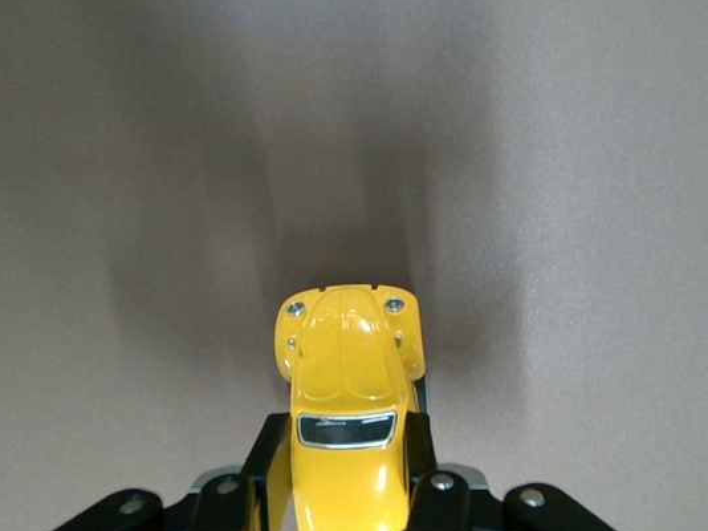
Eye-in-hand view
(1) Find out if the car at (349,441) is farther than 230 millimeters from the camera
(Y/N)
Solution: N
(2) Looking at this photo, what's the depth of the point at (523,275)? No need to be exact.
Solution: 166 millimeters
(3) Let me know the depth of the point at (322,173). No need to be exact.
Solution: 167 millimeters
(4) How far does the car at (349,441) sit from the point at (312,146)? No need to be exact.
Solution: 90 millimeters
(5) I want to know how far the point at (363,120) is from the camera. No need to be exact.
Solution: 162 millimeters
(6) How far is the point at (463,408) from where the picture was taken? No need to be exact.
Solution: 177 millimeters
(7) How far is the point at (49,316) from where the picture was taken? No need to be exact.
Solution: 186 millimeters
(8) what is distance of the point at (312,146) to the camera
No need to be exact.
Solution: 165 millimeters
